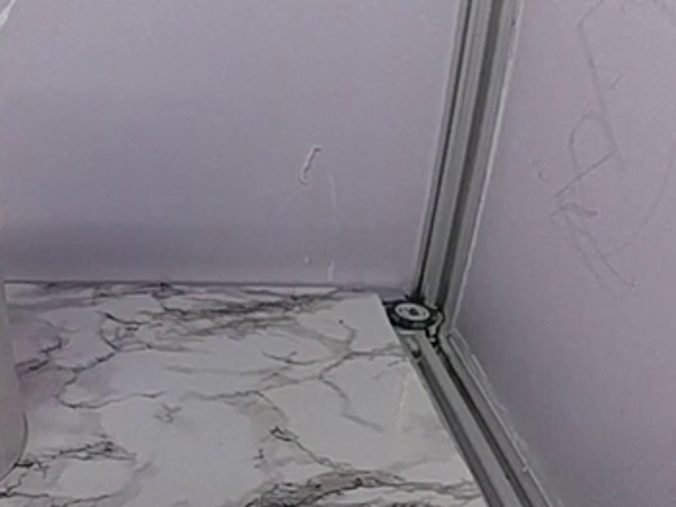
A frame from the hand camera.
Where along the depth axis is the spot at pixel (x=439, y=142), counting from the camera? ~50.3cm
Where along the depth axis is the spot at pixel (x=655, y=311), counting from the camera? ~29.8cm
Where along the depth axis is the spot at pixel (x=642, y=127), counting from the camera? ~31.3cm
